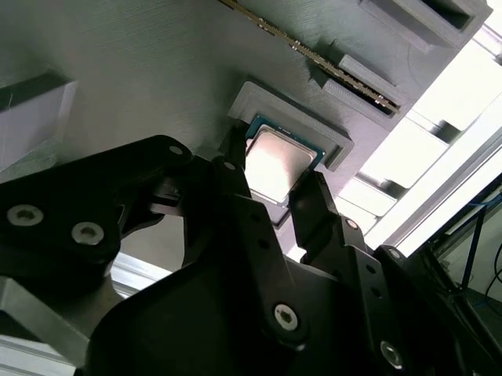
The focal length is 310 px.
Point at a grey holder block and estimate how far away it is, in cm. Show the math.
Pixel: (253, 101)
Edges: (237, 95), (347, 154)
Apparent size = √((347 - 237)² + (154 - 95)²) = 125 px
Actual size ≈ 5.8 cm
Depth = focal length · actual size / apparent size = 310 · 5.8 / 125 = 14.4 cm
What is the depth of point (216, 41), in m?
0.132
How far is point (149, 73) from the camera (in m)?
0.140
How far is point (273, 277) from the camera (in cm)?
7.3
